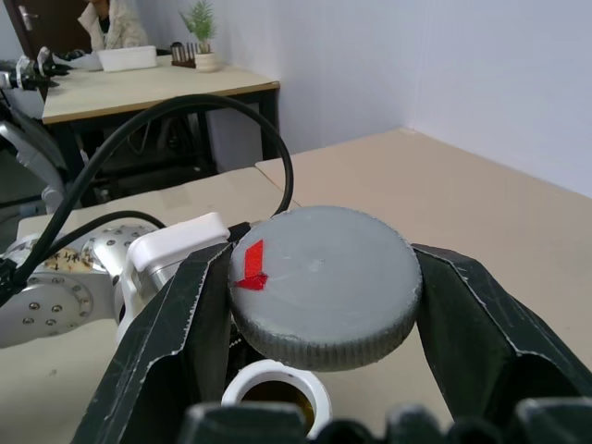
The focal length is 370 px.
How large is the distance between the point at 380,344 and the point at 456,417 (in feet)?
0.064

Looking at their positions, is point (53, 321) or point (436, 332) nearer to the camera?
point (436, 332)

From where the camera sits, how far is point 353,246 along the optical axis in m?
0.096

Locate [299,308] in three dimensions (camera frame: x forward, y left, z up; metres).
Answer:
(0.082, -0.002, -0.020)

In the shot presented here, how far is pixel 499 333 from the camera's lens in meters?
0.062

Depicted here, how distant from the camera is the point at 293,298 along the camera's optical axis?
3.30 inches

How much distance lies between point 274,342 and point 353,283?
0.076ft

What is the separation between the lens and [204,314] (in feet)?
0.232

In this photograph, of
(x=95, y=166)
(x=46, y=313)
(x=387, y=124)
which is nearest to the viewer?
(x=95, y=166)

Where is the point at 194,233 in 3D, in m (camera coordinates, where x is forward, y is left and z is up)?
(0.182, 0.048, -0.006)

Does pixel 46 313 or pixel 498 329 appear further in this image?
pixel 46 313

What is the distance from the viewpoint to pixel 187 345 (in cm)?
6.2

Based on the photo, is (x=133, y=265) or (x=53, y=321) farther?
(x=53, y=321)

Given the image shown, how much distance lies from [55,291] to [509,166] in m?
0.714

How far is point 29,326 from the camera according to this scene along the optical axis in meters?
0.243

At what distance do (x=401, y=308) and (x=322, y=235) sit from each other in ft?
0.098

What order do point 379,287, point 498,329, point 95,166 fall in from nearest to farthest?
point 498,329 → point 379,287 → point 95,166

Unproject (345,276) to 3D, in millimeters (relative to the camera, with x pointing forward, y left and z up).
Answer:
(88, -13, -13)

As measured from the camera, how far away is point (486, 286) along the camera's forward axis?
0.070m

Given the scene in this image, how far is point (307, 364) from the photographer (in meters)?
0.077

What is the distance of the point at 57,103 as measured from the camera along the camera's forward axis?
114.6cm

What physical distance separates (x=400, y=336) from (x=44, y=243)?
6.24 inches

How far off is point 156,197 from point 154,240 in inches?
18.37
